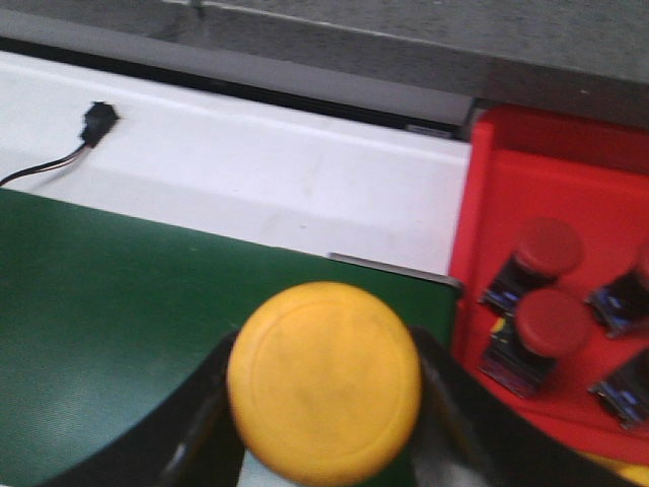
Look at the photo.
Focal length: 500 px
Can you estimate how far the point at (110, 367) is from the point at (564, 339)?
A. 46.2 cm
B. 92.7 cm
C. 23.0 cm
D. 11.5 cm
C.
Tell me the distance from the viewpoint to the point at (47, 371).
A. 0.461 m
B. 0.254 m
B.
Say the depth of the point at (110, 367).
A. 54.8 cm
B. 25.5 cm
B.
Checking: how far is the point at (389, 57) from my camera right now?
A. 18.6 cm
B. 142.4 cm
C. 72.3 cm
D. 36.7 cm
D.
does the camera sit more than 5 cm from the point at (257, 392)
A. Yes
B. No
A.
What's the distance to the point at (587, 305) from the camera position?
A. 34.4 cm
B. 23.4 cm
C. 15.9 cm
A.
